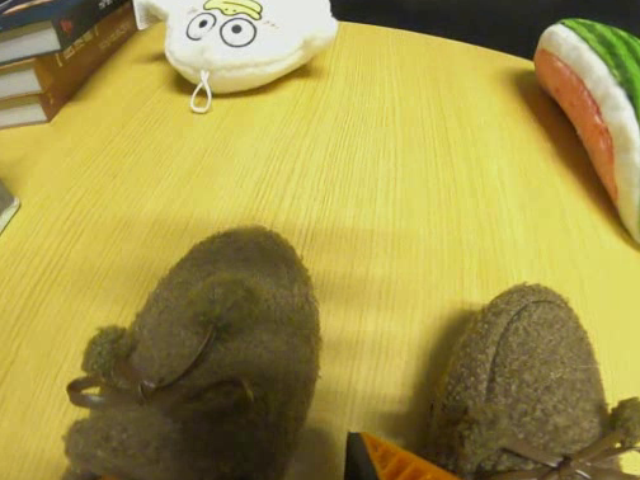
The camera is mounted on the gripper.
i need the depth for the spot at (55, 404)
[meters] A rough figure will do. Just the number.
0.17
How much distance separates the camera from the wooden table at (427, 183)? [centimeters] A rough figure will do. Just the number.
29
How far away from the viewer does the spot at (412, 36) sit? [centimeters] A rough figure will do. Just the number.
50
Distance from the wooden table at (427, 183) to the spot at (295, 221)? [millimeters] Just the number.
102
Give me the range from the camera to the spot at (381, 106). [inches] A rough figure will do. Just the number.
14
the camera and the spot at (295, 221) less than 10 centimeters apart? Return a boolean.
false
